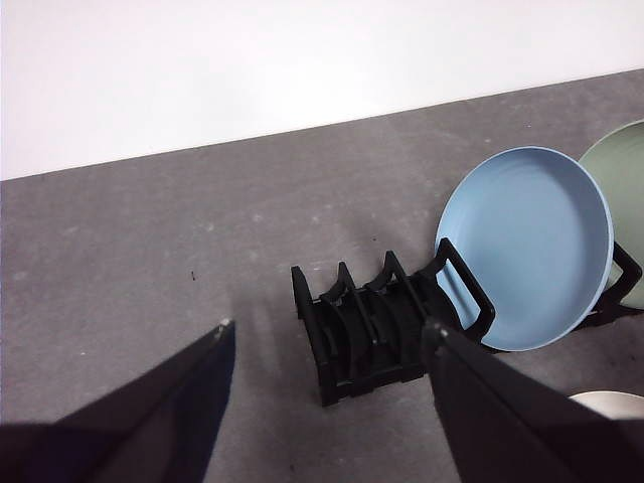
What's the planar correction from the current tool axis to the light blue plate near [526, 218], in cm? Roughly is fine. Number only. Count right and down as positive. [+20, +7]
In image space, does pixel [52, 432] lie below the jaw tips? yes
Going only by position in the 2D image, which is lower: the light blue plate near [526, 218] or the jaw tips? the jaw tips
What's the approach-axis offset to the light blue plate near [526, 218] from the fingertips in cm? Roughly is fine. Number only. 33
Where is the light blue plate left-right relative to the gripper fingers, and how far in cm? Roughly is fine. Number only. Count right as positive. +20
